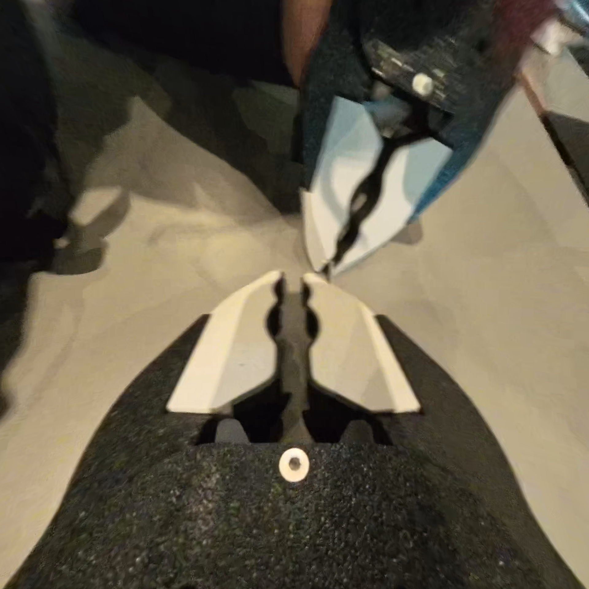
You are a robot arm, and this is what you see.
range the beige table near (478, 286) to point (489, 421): 10 centimetres
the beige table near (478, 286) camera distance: 20 centimetres
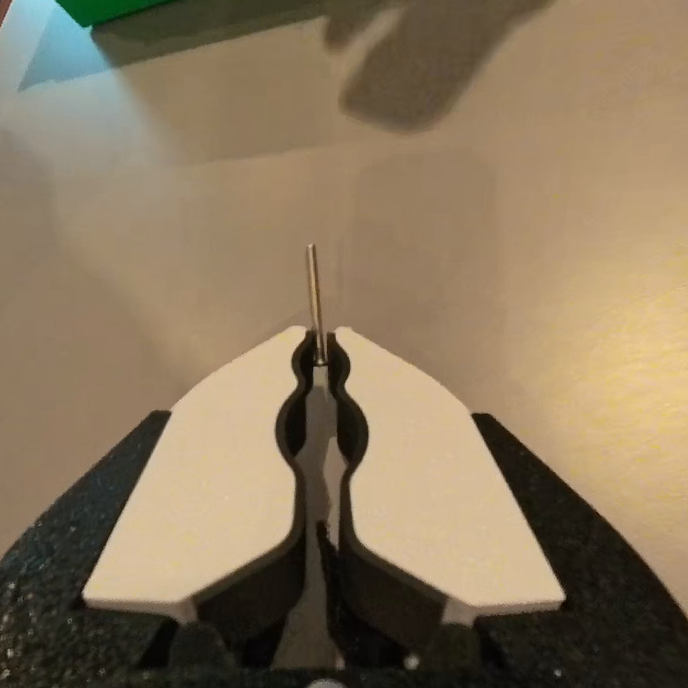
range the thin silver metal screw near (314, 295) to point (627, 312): 10 centimetres
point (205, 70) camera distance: 26 centimetres
